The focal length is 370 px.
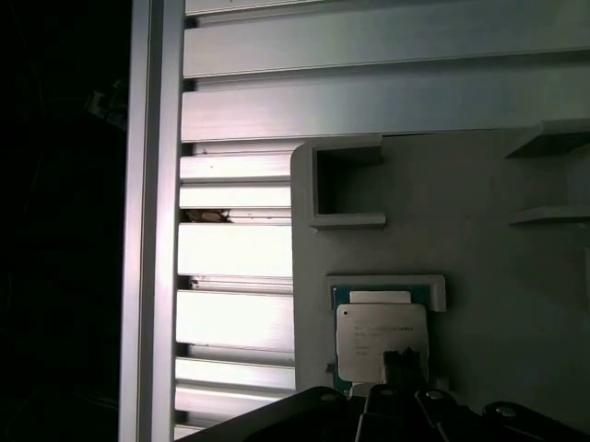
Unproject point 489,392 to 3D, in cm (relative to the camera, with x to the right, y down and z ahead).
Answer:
(8.8, 7.4, 16.2)

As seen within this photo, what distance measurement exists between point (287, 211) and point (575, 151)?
136mm

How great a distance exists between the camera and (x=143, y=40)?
216 millimetres

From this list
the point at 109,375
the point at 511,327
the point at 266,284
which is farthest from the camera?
the point at 109,375

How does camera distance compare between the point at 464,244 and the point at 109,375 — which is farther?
the point at 109,375

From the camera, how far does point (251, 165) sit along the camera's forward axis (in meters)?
0.21

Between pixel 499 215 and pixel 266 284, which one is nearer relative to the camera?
pixel 499 215

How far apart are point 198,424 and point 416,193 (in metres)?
0.17

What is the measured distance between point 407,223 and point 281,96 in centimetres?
9.9

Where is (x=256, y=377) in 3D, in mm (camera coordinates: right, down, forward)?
(-20, 82, 199)

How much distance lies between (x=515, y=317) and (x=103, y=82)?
146.9 cm

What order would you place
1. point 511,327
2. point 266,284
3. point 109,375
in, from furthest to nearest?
1. point 109,375
2. point 266,284
3. point 511,327

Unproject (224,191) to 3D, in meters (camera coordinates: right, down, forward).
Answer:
(-0.040, -0.021, 0.211)

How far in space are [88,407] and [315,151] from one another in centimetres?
143.9

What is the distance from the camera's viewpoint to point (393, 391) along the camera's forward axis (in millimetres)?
112

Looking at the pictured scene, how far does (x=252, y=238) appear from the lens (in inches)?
8.06

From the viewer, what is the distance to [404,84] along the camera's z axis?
0.19 metres

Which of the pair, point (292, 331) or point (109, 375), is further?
point (109, 375)

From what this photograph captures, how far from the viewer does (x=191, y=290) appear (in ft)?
0.70

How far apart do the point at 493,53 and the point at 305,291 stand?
149 mm

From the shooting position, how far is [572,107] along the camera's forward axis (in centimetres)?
16.7

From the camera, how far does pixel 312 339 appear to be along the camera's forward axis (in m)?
0.18

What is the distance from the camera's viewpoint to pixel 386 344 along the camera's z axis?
16.2cm
